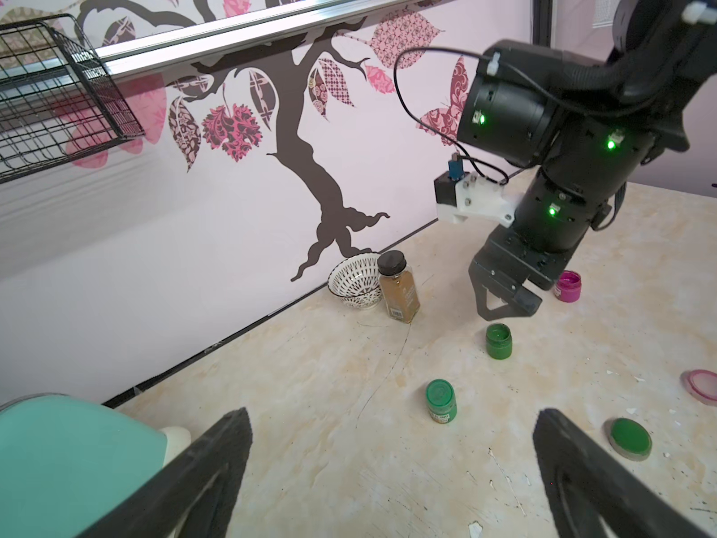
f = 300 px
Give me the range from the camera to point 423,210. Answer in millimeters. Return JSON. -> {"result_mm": 725}
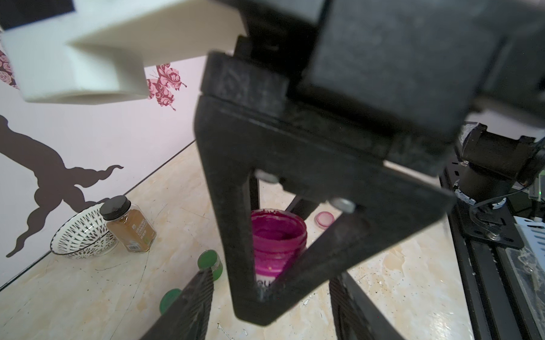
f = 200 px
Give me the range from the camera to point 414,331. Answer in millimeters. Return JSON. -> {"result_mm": 259}
